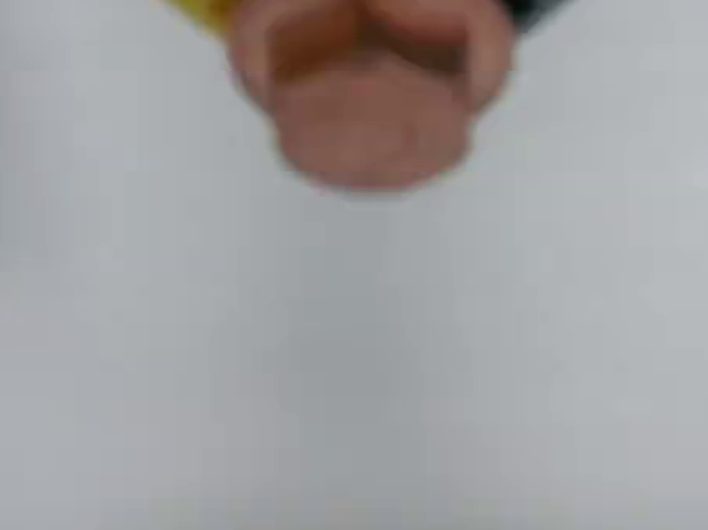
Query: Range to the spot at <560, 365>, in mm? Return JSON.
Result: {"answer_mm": 263}
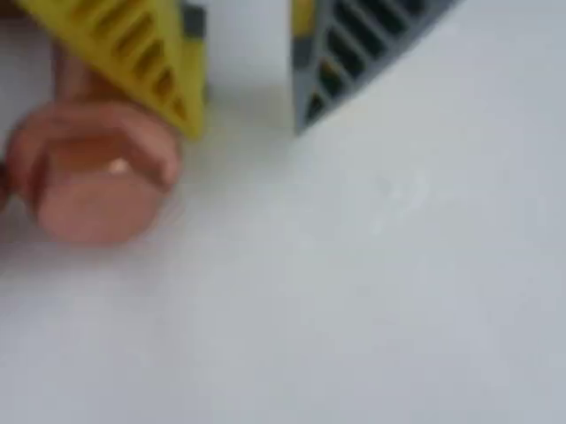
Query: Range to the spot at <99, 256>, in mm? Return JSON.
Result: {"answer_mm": 125}
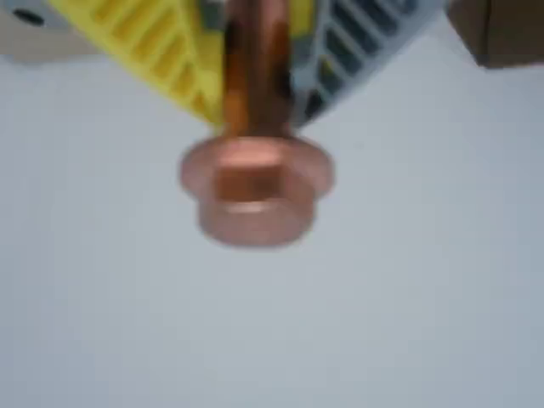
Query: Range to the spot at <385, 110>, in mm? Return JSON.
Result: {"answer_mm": 435}
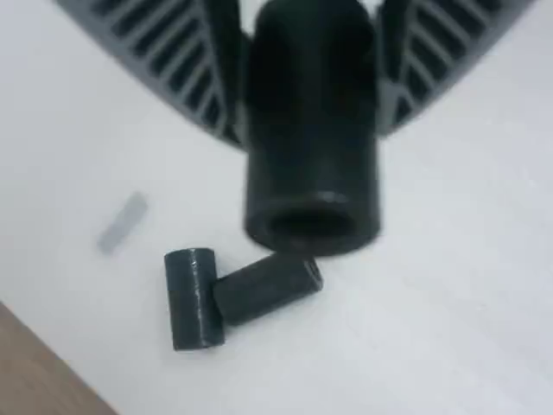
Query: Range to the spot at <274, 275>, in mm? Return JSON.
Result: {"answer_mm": 249}
